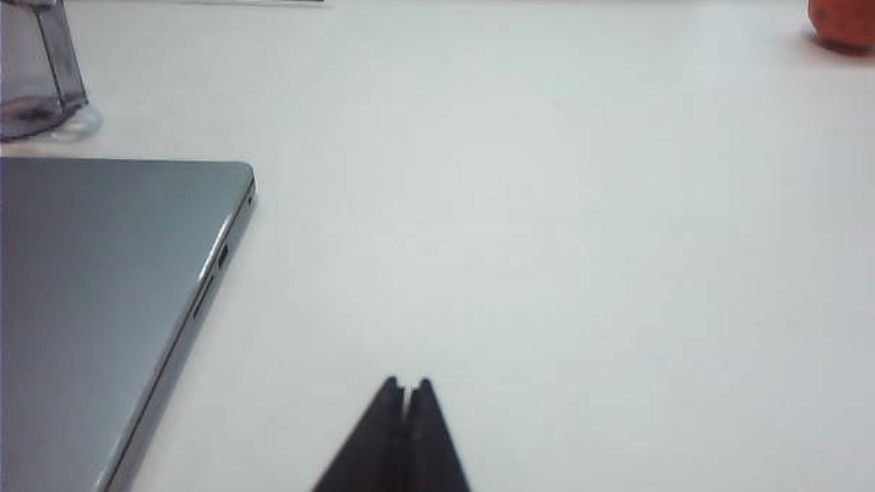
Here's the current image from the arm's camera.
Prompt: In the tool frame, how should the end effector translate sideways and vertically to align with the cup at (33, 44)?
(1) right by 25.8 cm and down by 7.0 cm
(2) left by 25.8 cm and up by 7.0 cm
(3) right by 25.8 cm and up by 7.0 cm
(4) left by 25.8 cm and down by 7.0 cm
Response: 4

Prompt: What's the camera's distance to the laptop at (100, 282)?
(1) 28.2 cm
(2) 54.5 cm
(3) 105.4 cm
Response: 1

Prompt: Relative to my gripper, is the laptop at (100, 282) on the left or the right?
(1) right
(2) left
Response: 2

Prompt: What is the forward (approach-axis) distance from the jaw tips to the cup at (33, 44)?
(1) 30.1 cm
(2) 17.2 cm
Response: 1

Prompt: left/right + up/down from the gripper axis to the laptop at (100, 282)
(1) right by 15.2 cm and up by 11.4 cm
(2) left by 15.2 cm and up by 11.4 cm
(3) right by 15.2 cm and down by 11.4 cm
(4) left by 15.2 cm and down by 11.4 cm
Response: 4

